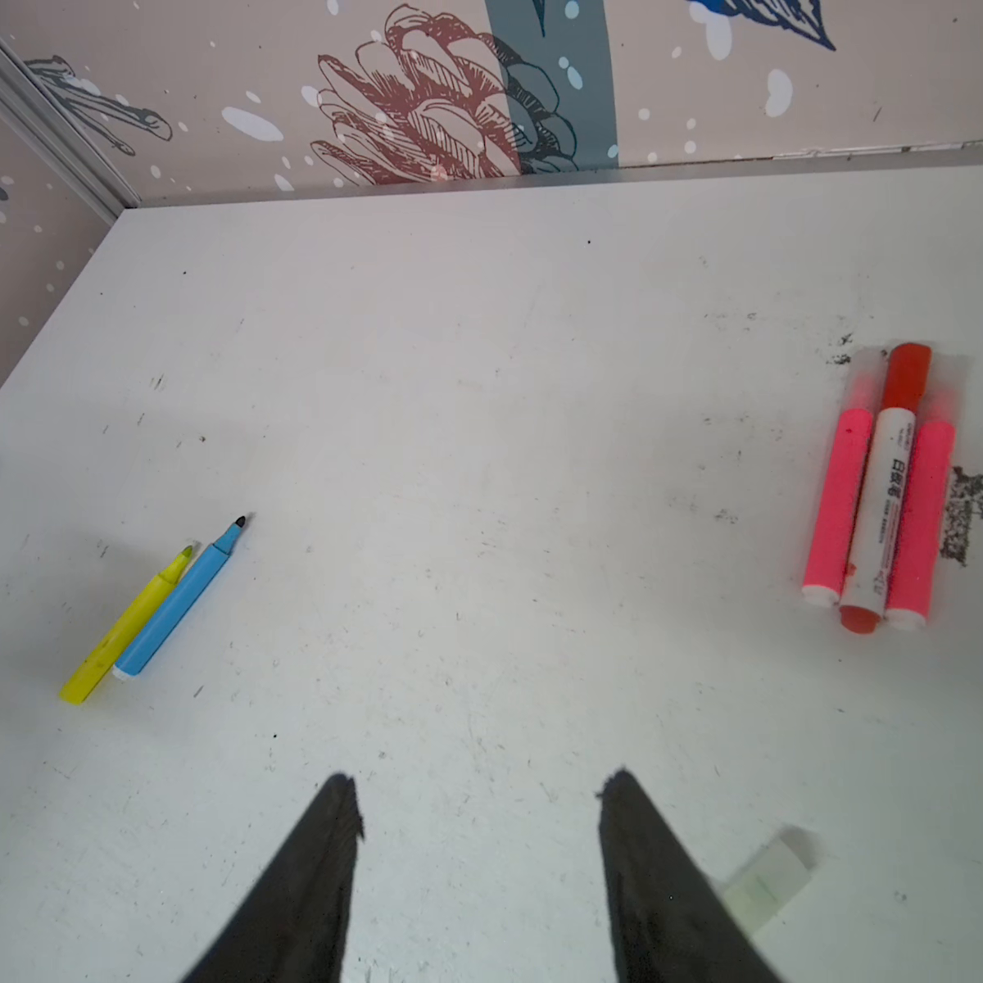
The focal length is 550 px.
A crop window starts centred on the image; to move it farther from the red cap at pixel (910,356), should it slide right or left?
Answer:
Left.
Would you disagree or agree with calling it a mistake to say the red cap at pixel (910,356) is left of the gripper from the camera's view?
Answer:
Agree.
